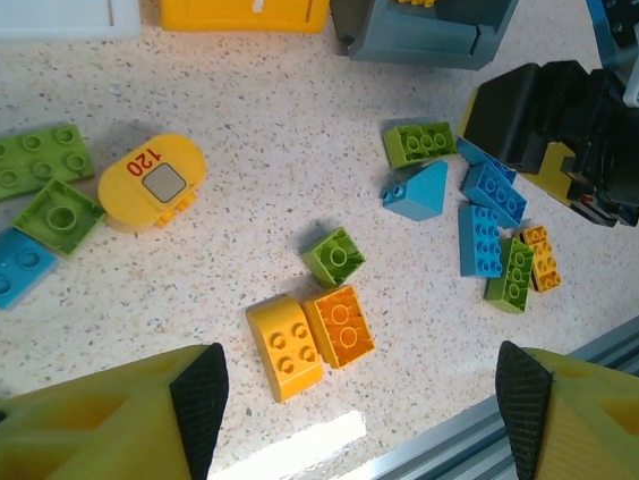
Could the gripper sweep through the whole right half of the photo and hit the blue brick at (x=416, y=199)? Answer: Yes.
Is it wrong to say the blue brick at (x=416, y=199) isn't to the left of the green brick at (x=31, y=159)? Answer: No.
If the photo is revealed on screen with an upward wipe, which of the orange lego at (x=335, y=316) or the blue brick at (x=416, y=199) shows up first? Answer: The orange lego.
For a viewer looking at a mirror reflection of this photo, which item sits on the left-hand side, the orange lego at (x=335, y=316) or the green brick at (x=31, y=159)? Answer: The orange lego.
